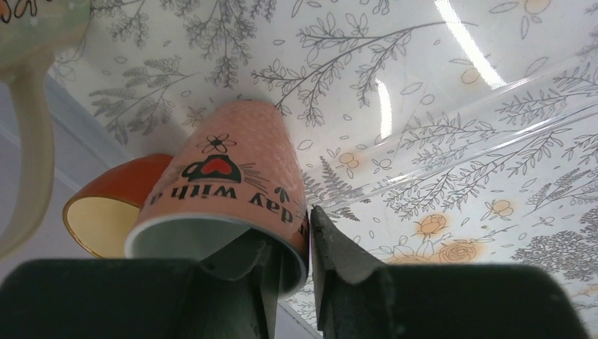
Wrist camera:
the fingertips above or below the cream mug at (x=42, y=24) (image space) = below
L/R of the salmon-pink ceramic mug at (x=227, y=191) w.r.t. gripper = left
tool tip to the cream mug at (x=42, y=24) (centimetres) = 13
